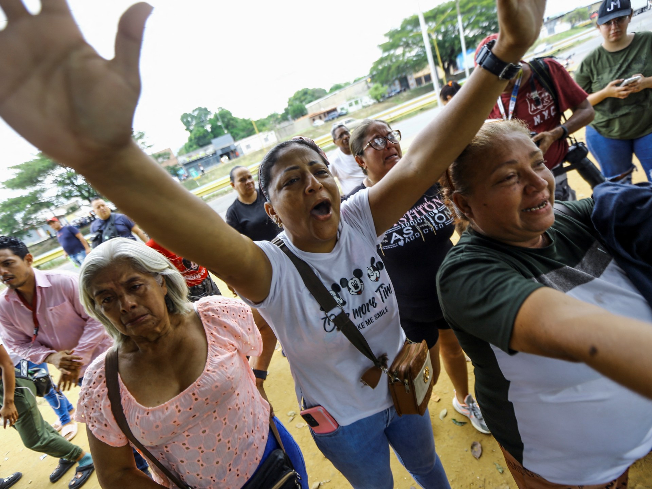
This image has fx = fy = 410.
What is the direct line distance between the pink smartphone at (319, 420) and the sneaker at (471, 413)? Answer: 2.6 feet
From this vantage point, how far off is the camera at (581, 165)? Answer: 4.7 feet
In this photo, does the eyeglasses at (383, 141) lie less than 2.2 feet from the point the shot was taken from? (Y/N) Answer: N
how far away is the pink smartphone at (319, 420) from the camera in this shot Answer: 2.9 feet
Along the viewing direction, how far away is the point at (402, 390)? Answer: 2.9 feet
